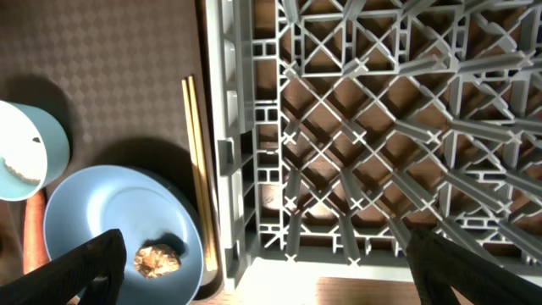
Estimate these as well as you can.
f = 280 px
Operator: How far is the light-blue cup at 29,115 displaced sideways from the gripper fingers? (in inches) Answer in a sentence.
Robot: In the left-right direction, the light-blue cup at 29,115 is displaced from the claw by 10.7 inches left.
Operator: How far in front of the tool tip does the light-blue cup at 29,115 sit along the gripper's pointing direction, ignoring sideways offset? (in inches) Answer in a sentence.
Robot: Along where the gripper points, the separation between its tips and the light-blue cup at 29,115 is 8.7 inches.
